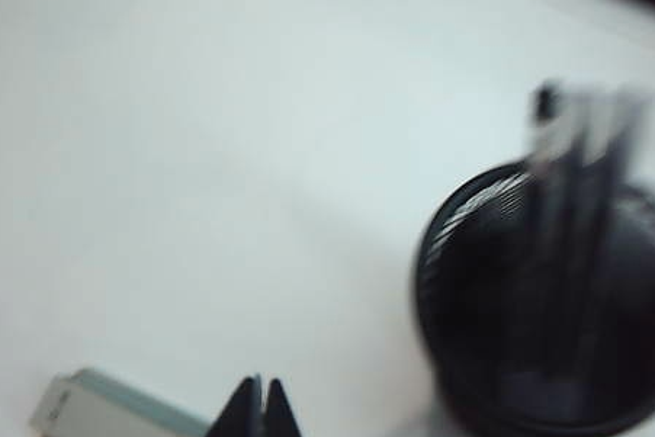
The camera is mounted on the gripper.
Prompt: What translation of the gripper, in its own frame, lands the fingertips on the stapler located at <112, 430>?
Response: left 3.2 inches / down 6.6 inches / forward 4.3 inches

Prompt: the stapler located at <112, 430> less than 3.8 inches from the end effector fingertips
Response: no

